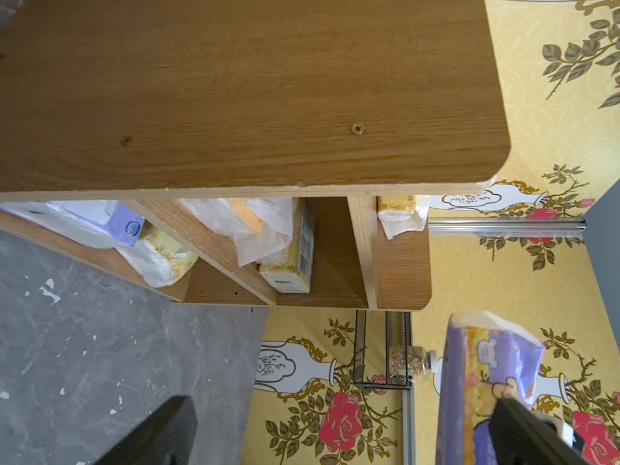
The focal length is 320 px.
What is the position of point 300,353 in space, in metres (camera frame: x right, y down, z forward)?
(-0.024, 0.328, 0.913)

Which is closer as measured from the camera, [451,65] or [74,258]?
[451,65]

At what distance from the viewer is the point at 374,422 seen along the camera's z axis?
2.598 ft

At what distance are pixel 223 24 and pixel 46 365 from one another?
1.139 feet

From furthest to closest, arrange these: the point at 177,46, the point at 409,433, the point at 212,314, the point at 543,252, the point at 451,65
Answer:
the point at 543,252 → the point at 409,433 → the point at 212,314 → the point at 177,46 → the point at 451,65

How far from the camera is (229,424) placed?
69.9 cm

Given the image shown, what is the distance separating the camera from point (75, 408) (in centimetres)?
36.5

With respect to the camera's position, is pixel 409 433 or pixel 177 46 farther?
pixel 409 433

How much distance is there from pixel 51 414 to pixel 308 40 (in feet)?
1.355

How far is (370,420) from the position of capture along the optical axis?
795 mm

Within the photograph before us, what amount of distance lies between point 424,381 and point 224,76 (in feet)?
2.704

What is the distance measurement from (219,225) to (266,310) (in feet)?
2.203

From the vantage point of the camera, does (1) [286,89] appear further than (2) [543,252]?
No

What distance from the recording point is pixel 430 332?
2.843 ft

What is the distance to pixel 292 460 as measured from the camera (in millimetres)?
792

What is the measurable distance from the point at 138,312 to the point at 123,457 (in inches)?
16.78

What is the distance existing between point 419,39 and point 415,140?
7.7cm

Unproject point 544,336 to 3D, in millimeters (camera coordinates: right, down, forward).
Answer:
(639, 265, 799)

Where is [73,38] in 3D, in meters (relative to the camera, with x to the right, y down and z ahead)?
(-0.195, -0.151, 0.282)

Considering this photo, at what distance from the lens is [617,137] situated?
652 millimetres

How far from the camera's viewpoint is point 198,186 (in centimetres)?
19.3

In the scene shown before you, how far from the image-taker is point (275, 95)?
0.210 metres

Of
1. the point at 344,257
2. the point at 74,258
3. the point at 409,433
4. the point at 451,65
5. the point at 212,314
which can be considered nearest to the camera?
the point at 451,65
